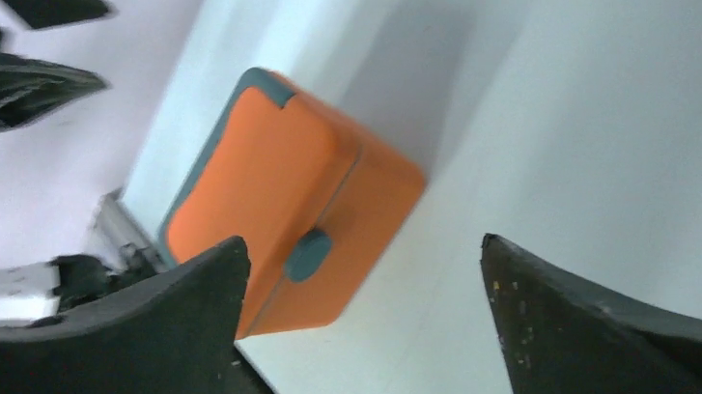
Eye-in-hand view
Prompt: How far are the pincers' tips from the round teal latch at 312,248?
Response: 18.8 centimeters.

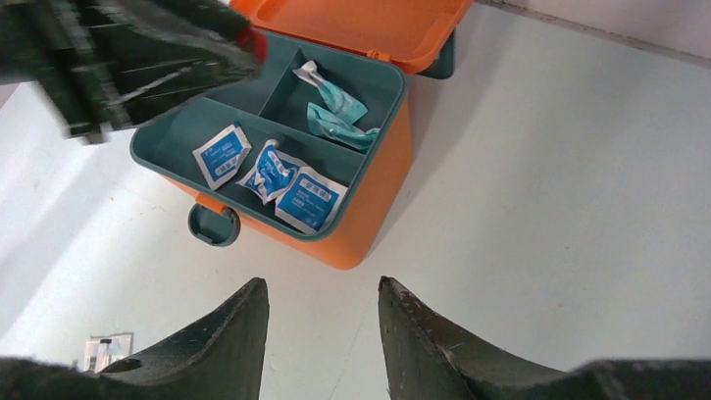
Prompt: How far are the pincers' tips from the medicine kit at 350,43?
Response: 29.3 centimeters.

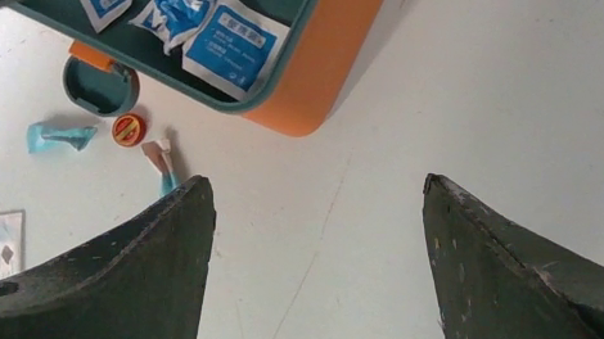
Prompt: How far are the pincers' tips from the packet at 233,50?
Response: 16.0 centimeters.

